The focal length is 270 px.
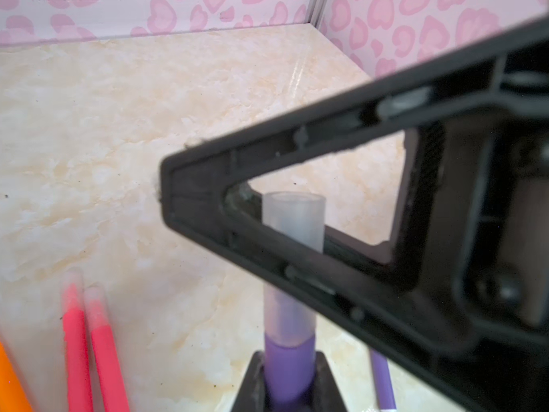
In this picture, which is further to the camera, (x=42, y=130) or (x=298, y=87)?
(x=298, y=87)

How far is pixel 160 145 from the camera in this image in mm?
379

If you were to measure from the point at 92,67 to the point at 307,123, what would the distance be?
1.667ft

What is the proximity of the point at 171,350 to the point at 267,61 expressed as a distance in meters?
0.520

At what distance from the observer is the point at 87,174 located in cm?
32.9

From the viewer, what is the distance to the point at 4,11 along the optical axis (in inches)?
16.35

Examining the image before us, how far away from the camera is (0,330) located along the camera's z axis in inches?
9.13

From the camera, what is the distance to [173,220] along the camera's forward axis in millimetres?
62

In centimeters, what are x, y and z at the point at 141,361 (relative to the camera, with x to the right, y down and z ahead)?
(-11.6, 12.9, 24.1)

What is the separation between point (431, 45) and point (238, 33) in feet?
1.377

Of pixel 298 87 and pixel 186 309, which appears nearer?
pixel 186 309

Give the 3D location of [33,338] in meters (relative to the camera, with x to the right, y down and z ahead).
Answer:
(-0.202, 0.104, 0.234)

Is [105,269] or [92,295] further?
[105,269]

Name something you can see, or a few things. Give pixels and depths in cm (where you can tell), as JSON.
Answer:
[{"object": "purple pen", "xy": [289, 383], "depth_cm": 6.9}, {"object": "clear pen cap", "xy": [293, 219]}]

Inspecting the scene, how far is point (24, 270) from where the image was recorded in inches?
10.23

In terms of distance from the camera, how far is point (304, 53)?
0.627m

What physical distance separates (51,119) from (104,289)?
23.6cm

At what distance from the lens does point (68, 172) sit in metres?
0.325
